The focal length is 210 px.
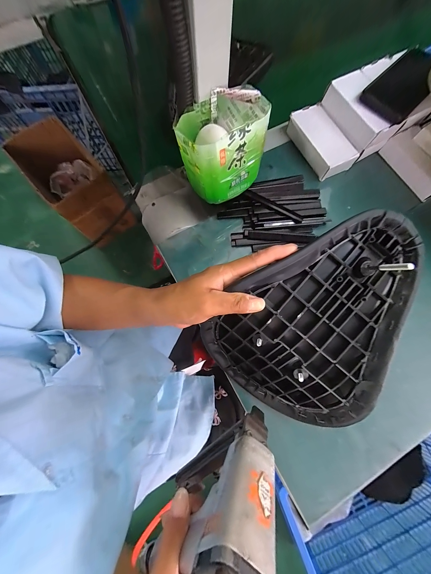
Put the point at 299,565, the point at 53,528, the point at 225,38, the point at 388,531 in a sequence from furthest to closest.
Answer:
the point at 299,565 > the point at 388,531 > the point at 225,38 > the point at 53,528

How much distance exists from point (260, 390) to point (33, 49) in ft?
7.30

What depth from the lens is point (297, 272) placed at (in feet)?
0.70

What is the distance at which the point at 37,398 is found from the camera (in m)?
0.19

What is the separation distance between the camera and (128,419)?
316mm

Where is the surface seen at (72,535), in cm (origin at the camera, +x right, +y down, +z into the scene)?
(-11.5, 20.0, 16.9)

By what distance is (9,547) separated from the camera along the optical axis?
0.453 ft

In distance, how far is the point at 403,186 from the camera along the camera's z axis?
0.39 meters

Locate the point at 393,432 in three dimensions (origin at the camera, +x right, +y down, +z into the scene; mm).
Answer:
(236, 194, 279)

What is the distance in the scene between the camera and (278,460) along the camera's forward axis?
28.3cm

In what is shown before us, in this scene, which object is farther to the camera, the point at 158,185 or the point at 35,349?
the point at 158,185

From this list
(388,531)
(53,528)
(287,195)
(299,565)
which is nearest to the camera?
(53,528)

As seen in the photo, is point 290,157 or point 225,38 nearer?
point 225,38

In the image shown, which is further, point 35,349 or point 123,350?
point 123,350

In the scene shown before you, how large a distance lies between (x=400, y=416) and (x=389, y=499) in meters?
1.04

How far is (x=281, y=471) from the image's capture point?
276 millimetres

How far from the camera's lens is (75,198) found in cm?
80.6

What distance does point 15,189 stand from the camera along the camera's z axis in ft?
4.44

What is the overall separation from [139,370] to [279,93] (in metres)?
1.66

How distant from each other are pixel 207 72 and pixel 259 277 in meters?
0.23

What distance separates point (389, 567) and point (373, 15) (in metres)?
2.31

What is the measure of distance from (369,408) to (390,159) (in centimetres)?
43.7

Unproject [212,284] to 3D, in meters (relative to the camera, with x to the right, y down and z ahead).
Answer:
(-0.003, -0.002, 0.205)
